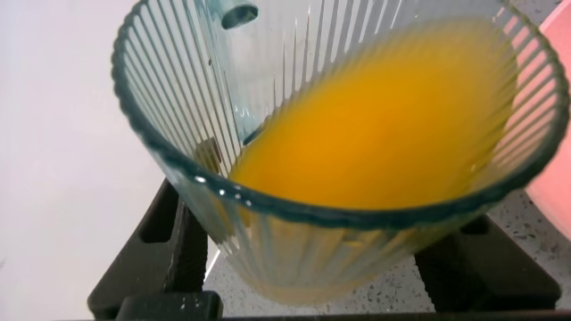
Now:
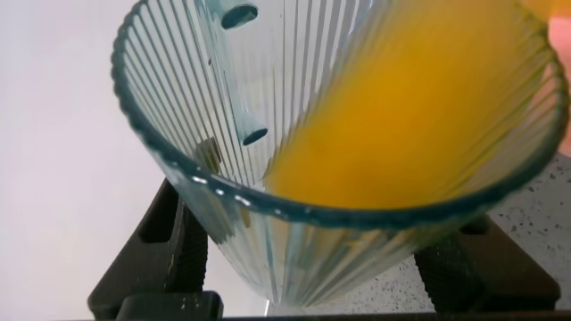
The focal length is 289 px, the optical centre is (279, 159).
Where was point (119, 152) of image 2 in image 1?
[59, 119]
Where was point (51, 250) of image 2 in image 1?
out of view
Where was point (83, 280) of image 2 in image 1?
out of view
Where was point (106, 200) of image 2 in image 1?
[19, 169]
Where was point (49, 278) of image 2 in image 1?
out of view
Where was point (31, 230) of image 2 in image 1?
out of view
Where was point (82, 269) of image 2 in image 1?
out of view
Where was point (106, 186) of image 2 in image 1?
[26, 153]
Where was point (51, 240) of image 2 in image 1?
out of view
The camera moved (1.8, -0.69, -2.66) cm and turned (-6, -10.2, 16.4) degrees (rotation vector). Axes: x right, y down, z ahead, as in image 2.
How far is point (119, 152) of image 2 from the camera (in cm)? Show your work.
Same point in image 1: (59, 119)
Lens distortion: small
Without the rotation = (59, 119) rotated by (6, 10.2, -16.4) degrees = (123, 145)
Parallax in y = 145 - 152 = -7 px, too small to triangulate
Depth: about 33.1 cm
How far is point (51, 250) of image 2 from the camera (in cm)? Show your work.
Same point in image 1: out of view, so can't triangulate
Depth: about 33.9 cm
